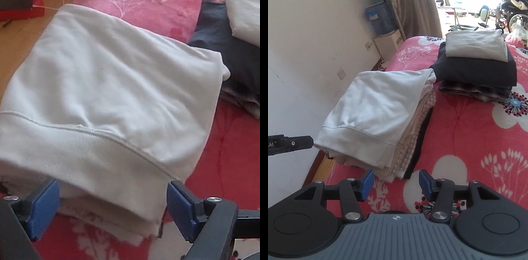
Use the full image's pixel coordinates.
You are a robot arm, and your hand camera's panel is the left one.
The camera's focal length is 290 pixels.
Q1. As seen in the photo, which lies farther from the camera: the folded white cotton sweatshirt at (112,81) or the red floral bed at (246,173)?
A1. The red floral bed

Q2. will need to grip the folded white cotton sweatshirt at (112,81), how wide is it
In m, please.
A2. 0.248 m

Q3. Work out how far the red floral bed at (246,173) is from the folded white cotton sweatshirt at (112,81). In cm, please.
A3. 31.9 cm

